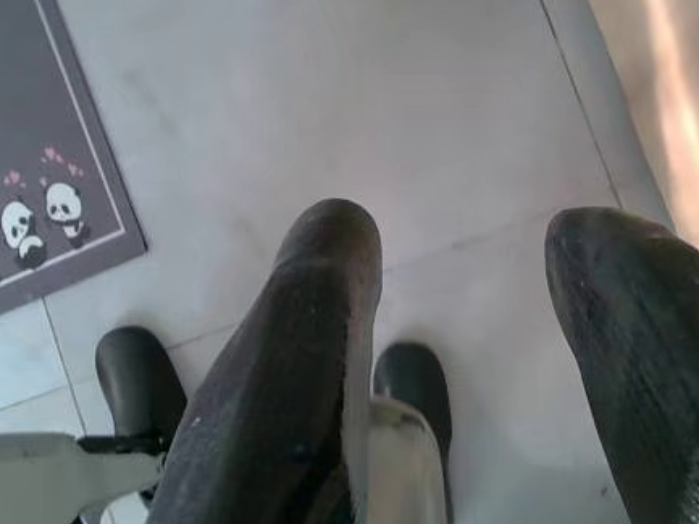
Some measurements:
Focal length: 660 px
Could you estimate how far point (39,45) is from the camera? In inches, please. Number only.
26.7
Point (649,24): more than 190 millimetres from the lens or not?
Yep
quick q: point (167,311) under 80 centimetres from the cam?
Yep
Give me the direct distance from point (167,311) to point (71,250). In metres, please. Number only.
0.117
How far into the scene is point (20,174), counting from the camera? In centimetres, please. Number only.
68.4
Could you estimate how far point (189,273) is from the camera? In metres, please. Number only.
0.661
